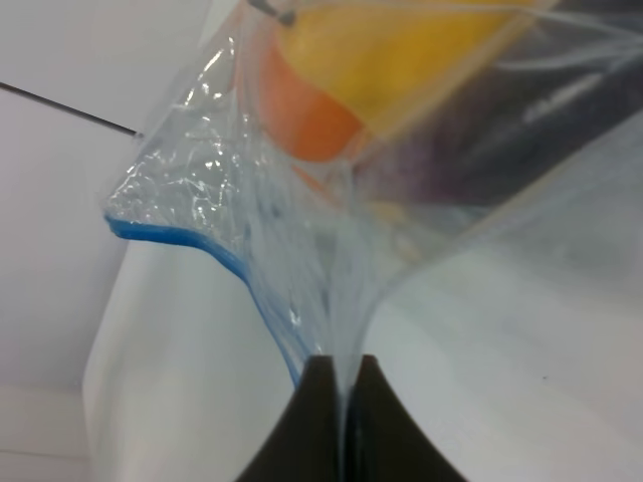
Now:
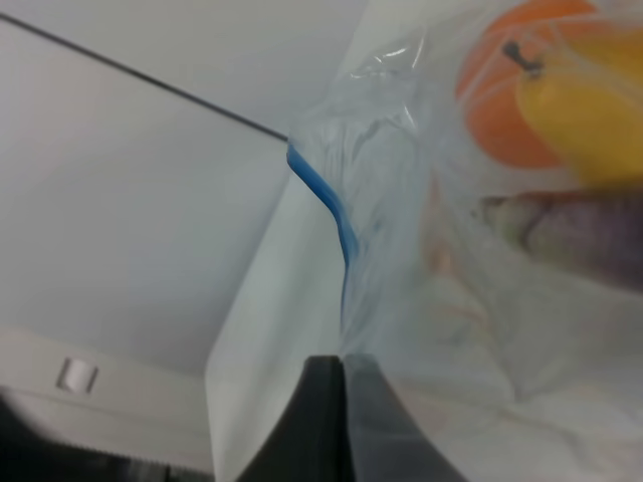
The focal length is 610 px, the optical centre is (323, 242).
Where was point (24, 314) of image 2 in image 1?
out of view
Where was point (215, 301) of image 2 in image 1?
[89, 305]
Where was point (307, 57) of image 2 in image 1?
[158, 52]
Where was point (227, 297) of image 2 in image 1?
[101, 299]
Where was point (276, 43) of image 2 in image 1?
[124, 39]
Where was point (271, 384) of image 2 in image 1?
[136, 363]
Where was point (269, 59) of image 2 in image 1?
[119, 55]
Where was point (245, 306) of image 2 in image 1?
[115, 301]
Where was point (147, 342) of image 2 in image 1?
[20, 355]
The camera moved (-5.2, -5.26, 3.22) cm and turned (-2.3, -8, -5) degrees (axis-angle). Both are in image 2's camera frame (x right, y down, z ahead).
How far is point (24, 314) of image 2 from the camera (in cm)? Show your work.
Same point in image 1: out of view, so can't triangulate
Estimated depth ≈ 78.7 cm
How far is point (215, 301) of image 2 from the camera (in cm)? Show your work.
Same point in image 1: (89, 305)
Lens distortion: small
Corrected for the turn = (89, 305) rotated by (2.3, 8, 5) degrees = (179, 262)
Shift in y = 262 - 301 = -39 px
Pixels from centre = 262 - 242 = 20 px
Depth = (focal length × move down - pixels from centre × move ahead) / shift = (610 × (-5.26) - 20 × 3.22) / (-39) = (-3208.6 - 64.4) / (-39) = -3273 / (-39) = 83.9 cm
